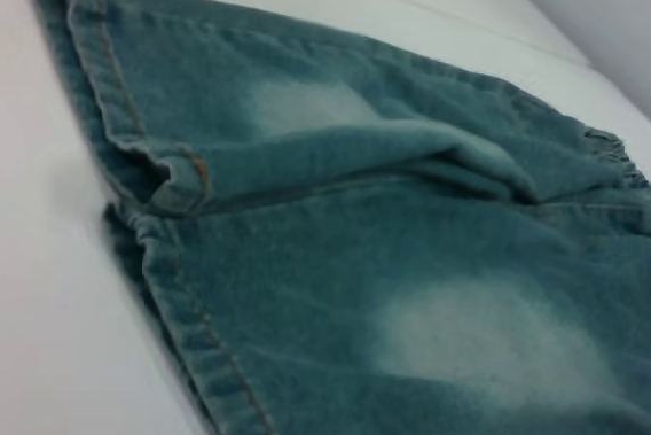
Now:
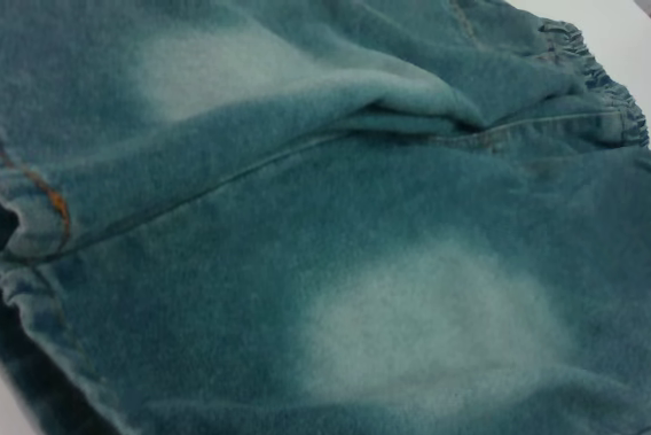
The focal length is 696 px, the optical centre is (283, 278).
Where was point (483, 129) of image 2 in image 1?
[537, 203]
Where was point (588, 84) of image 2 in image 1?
[629, 185]
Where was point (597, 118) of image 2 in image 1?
[639, 212]
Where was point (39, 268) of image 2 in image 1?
[165, 221]
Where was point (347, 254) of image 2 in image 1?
[418, 272]
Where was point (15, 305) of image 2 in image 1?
[143, 245]
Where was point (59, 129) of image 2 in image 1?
[184, 130]
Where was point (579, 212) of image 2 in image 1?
[624, 284]
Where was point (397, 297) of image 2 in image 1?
[461, 316]
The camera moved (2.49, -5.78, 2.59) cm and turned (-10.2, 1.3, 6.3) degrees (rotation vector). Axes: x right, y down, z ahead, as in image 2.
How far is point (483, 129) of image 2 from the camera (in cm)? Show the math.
Same point in image 1: (537, 203)
Lens distortion: small
Without the rotation = (537, 203) rotated by (10.2, -1.3, -6.3) degrees = (512, 47)
Disparity in y = 47 - 129 = -82 px
Pixels from centre = 47 - 278 = -231 px
Depth = (focal length * move down - pixels from centre * move ahead) / disparity = (696 * (-5.78) - (-231) * 2.59) / (-82) = (-4022.88 - (-598.29)) / (-82) = -3424.59 / (-82) = 41.8 cm
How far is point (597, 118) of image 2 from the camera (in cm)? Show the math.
Same point in image 1: (639, 212)
Lens distortion: small
Without the rotation = (639, 212) rotated by (10.2, -1.3, -6.3) degrees = (616, 46)
Disparity in y = 46 - 118 = -72 px
Pixels from centre = 46 - 278 = -232 px
Depth = (focal length * move down - pixels from centre * move ahead) / disparity = (696 * (-5.78) - (-232) * 2.59) / (-72) = (-4022.88 - (-600.88)) / (-72) = -3422 / (-72) = 47.5 cm
